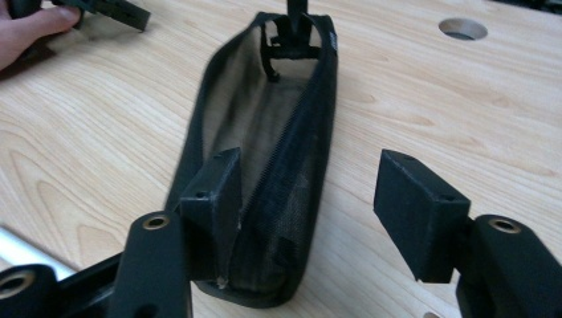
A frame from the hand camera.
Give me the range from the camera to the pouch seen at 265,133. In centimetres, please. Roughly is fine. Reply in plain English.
From where the picture was taken, the pouch seen at 265,133 is about 23 centimetres away.
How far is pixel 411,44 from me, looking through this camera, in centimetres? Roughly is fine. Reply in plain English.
The depth of pixel 411,44 is 31 centimetres.
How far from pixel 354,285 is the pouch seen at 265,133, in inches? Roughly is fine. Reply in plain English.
Going straight from the pouch seen at 265,133 to pixel 354,285 covers 5 inches.
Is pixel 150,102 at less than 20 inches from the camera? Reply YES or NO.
YES
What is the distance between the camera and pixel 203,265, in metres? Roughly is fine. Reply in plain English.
The depth of pixel 203,265 is 0.07 metres.
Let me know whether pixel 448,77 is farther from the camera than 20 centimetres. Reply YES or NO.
YES
